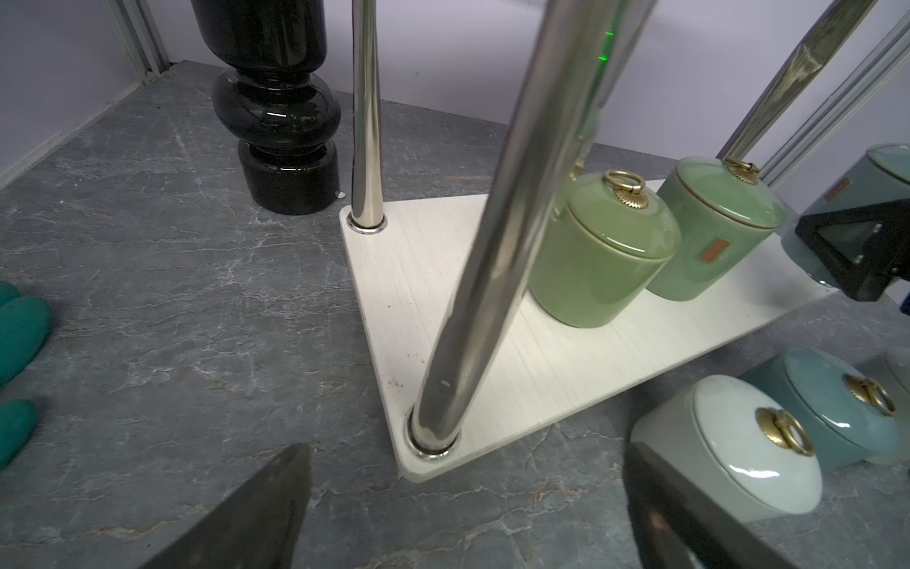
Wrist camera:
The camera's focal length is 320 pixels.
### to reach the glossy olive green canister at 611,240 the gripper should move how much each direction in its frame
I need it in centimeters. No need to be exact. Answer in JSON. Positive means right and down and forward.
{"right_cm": 8, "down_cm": -3, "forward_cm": 11}

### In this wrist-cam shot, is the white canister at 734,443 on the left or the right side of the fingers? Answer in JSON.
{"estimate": "right"}

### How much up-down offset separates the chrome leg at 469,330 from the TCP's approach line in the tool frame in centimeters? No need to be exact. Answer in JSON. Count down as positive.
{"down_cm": -4}

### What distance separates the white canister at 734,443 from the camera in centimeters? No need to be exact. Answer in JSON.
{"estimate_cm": 18}

